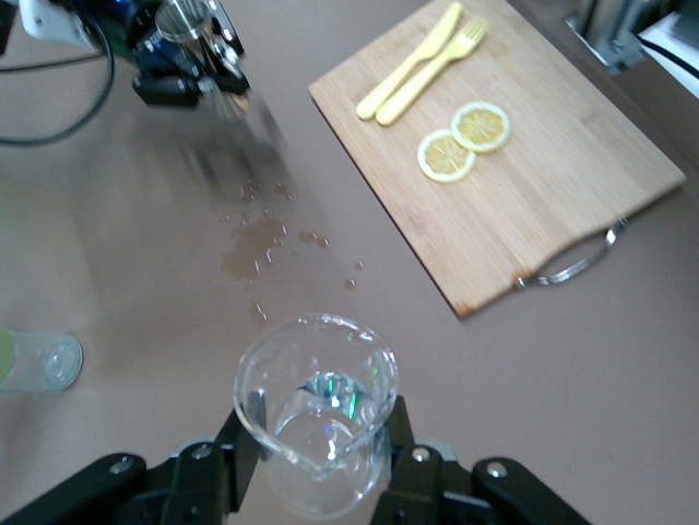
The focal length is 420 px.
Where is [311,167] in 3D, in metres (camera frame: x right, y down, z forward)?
(-0.048, -0.114, 0.501)

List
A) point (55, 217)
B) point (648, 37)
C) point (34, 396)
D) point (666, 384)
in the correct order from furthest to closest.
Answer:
point (55, 217)
point (34, 396)
point (648, 37)
point (666, 384)

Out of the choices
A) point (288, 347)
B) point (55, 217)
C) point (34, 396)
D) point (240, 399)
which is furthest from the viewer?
point (55, 217)

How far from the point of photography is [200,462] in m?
0.110

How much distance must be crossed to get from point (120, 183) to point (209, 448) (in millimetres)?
566

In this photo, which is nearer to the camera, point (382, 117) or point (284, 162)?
point (382, 117)

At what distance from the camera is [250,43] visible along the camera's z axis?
578mm

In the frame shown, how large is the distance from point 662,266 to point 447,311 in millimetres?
194

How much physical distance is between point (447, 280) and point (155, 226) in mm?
376

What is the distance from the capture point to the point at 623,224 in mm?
389

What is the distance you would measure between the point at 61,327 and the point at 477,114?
0.569 metres

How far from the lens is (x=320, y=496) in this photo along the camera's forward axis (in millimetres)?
147

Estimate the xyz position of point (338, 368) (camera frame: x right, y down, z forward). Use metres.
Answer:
(-0.007, 0.047, 0.191)

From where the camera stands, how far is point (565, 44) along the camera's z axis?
0.448 meters

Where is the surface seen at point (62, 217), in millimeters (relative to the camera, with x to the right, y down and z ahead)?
(-410, -67, 592)

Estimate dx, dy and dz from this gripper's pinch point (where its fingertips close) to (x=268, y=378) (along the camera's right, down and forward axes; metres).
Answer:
(-0.027, -0.008, 0.025)

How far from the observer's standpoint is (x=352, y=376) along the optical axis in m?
0.187

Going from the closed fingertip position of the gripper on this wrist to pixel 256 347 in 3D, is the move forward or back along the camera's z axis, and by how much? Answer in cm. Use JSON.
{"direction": "forward", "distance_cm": 3.9}

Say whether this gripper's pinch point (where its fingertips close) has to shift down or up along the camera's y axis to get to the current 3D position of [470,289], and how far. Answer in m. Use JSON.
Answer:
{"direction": "up", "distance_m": 0.036}

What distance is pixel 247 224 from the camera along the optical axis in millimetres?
506

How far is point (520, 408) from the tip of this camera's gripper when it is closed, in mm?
277

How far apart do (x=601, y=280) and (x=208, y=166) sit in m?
0.466

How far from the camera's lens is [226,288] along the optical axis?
1.613 feet

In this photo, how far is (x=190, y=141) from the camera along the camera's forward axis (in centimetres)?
56.3

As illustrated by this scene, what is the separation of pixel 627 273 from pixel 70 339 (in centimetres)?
62.3

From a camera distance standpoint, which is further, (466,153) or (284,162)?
(284,162)

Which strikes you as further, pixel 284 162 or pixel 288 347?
pixel 284 162
